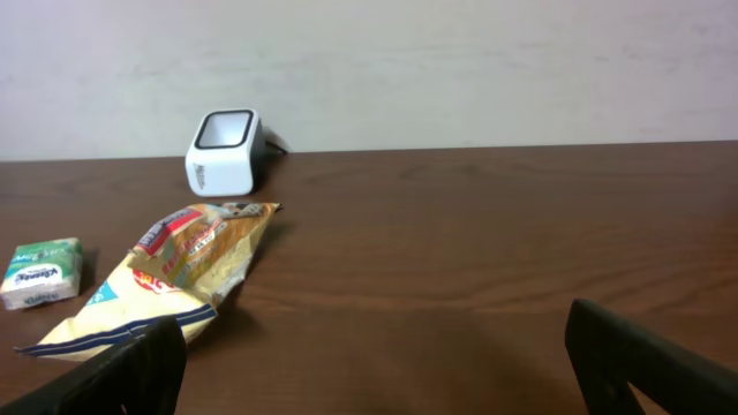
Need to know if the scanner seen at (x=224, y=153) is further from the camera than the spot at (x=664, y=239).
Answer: Yes
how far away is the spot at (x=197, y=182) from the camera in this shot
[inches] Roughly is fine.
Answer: Approximately 20 in
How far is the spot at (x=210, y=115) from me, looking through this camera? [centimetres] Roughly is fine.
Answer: Approximately 55 cm
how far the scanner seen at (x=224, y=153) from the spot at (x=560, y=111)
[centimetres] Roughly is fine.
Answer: Approximately 50 cm
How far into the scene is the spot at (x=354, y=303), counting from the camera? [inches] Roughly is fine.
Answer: Approximately 13 in
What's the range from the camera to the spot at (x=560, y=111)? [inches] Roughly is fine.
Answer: Approximately 22 in
